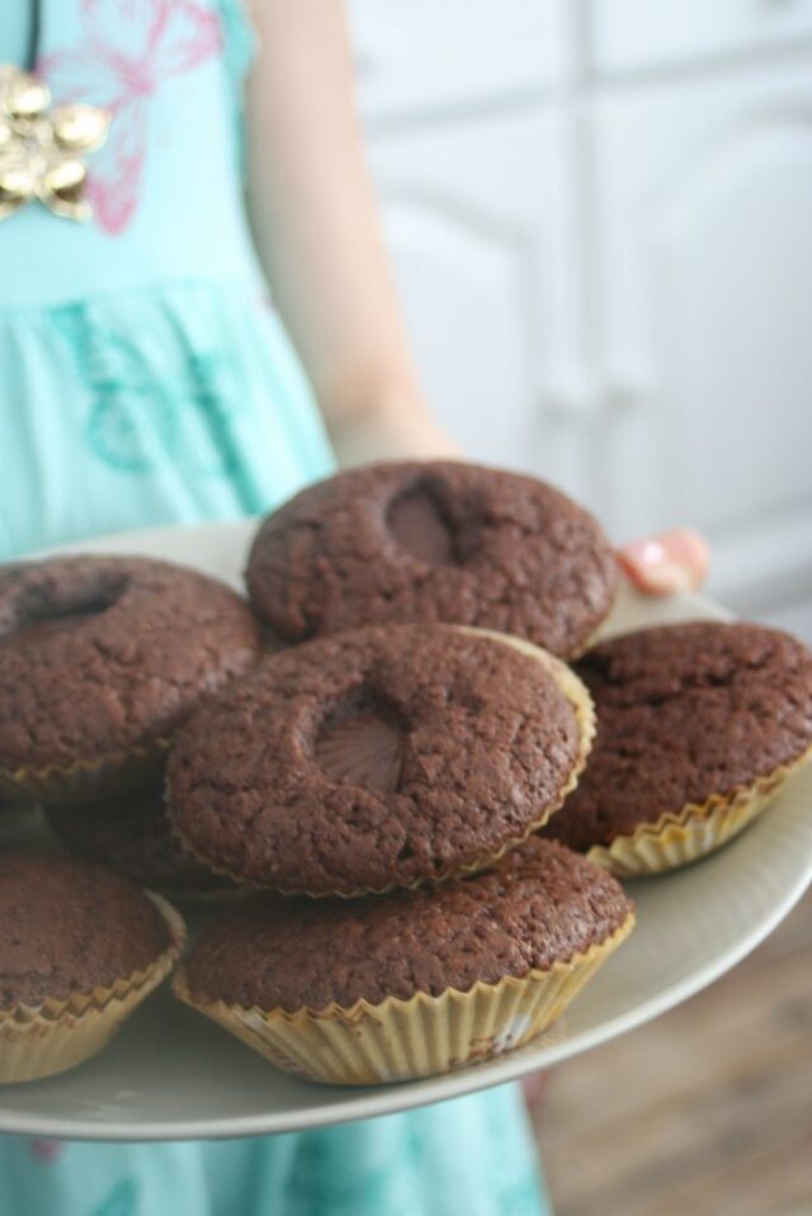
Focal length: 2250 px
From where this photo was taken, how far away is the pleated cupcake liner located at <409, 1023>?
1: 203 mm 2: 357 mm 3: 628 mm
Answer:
2
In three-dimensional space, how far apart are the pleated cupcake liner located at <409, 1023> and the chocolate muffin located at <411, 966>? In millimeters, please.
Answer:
9 mm
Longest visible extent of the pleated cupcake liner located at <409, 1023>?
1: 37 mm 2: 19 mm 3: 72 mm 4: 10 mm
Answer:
3
